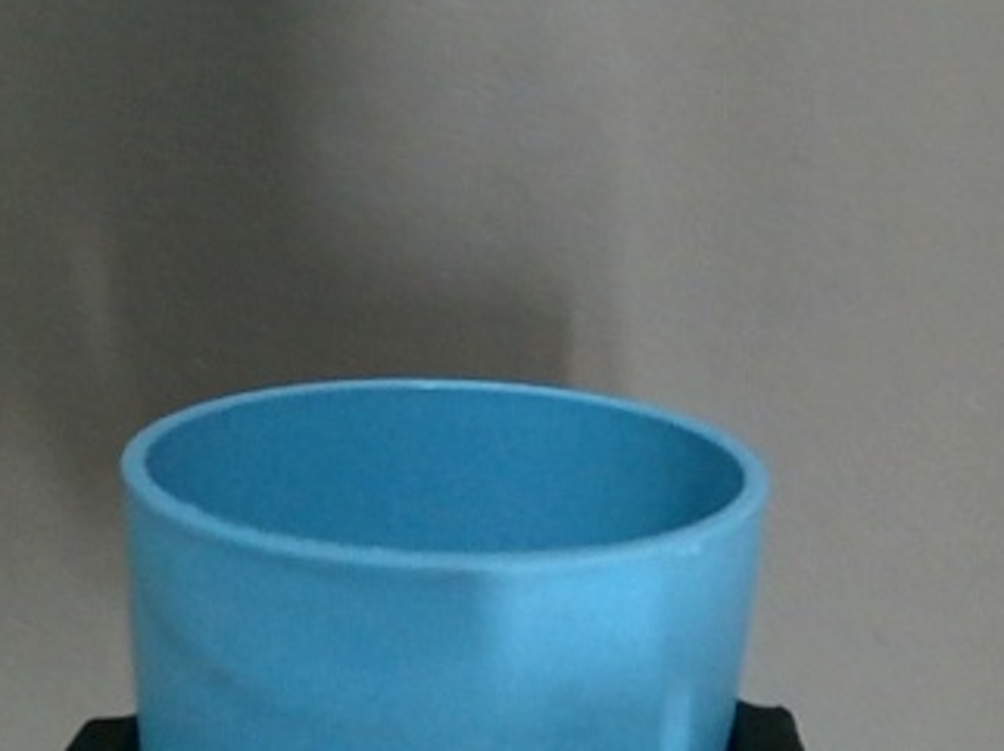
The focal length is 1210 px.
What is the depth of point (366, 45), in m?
0.208
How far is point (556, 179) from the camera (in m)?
0.214
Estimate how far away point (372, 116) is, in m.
0.210
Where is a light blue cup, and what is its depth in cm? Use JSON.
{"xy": [438, 612], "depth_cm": 11.8}
